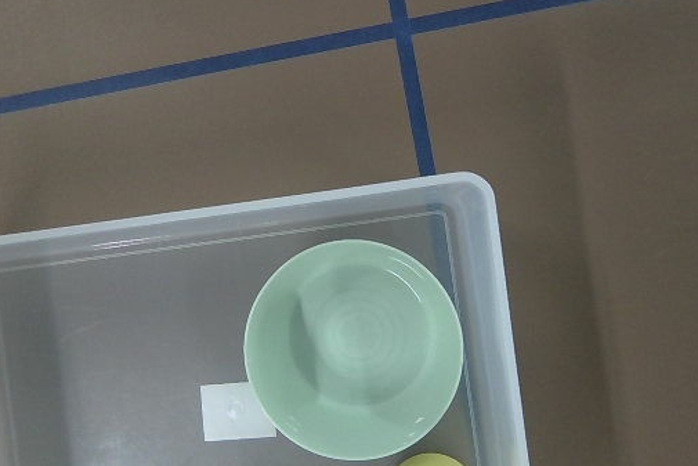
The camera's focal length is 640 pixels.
Does the small white label near (238, 411) come after or before the image centre in a left-to-right scan?
before
Of the two sideways gaps around the small white label near (238, 411), is the gap to the left border the larger one?
no
Where should a robot be, right or left of the box near (94, 322), to pull it away from the side edge of the picture it's nearest?
right
If this photo were flipped vertically, which side would the box near (94, 322) be on, right or left?
left
